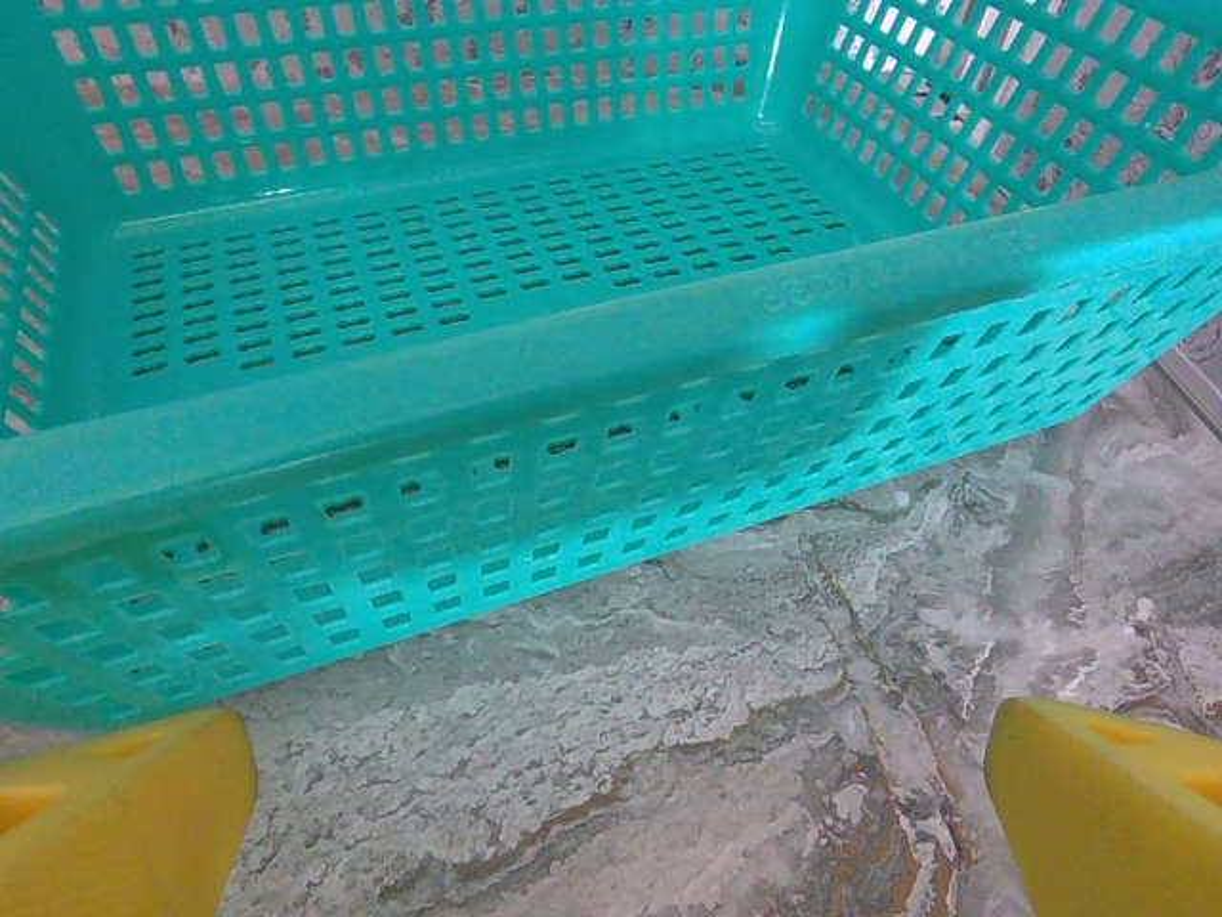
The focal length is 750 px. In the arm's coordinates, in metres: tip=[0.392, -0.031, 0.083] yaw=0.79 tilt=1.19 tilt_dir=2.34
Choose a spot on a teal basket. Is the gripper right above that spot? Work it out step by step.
Teal basket: at (478, 344)
Where the gripper would land: (609, 880)
Error right in the picture ~ -0.017 m
Error up in the picture ~ 0.027 m
Picture right, in the arm's axes = (cos(yaw), sin(yaw)) = (cos(0.79), sin(0.79)) = (0.704, 0.710)
Picture up, in the arm's axes = (-sin(yaw), cos(yaw)) = (-0.710, 0.704)
Move = error right * picture right + error up * picture up = -0.017 * (0.704, 0.710) + 0.027 * (-0.710, 0.704) = (-0.031, 0.007) m
New position = tip + move = (0.392, -0.031) + (-0.031, 0.007) = (0.361, -0.024) m
Length of the move = sqrt((-0.031)**2 + 0.007**2) = 0.032 m
Lined up (within 0.02 m)? 0.032 >= 0.02, so no
